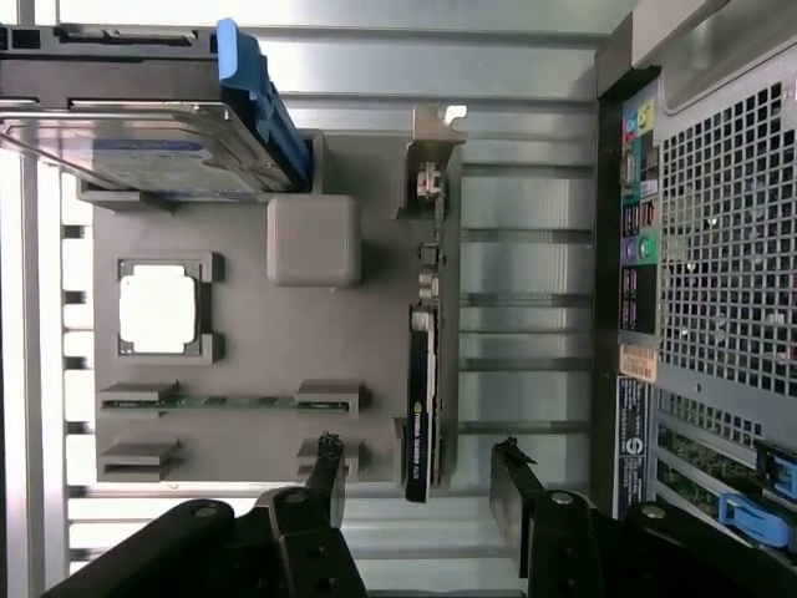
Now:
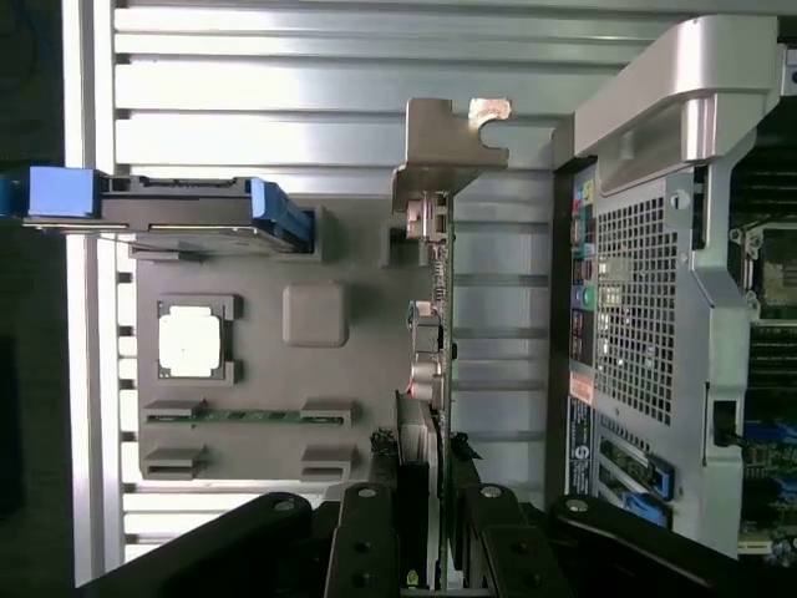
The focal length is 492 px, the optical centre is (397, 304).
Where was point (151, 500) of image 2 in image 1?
[106, 506]
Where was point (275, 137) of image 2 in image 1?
hidden
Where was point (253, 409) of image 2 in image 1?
[237, 394]
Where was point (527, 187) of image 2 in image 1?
[563, 122]
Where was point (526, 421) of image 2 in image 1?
[563, 409]
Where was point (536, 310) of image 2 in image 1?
[575, 273]
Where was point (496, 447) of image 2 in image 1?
[528, 439]
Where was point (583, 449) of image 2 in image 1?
[635, 441]
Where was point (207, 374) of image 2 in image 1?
[179, 349]
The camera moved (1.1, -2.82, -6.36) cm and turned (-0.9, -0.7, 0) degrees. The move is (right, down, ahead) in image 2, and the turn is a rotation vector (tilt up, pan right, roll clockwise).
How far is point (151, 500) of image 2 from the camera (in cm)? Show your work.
Match in image 1: (106, 506)
Lens distortion: small
Corrected for the turn = (106, 506) rotated by (0.9, 0.7, 0) degrees = (116, 496)
Shift in x = 116 - 151 = -35 px
Pixels from centre = 116 - 397 = -281 px
Depth = (focal length · move right - pixels from centre · move ahead) / shift = (492 · 1.1 - (-281) · (-6.36)) / (-35) = (541.2 - 1787.16) / (-35) = -1245.96 / (-35) = 35.6 cm
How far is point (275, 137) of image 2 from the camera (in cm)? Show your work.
Match in image 1: hidden, so can't triangulate
Depth ≈ 35.4 cm
